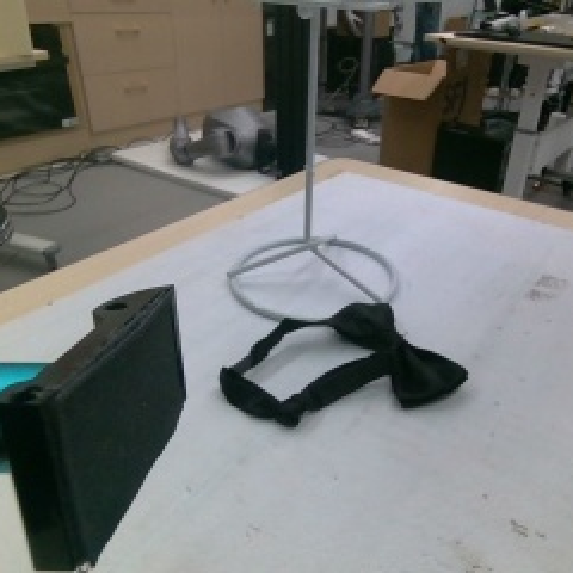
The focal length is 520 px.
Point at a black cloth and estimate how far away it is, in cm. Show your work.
Position in the image: (426, 376)
Edge pixels: (220, 381), (425, 348)
Span in the image = sqrt((425 - 220)^2 + (381 - 348)^2) = 208 px
True span: about 12.8 cm
Distance = focal length * true span / span in the image = 520 * 12.8 / 208 = 32.0 cm
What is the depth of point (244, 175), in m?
2.365
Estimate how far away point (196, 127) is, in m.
2.990
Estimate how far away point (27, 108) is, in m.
2.346
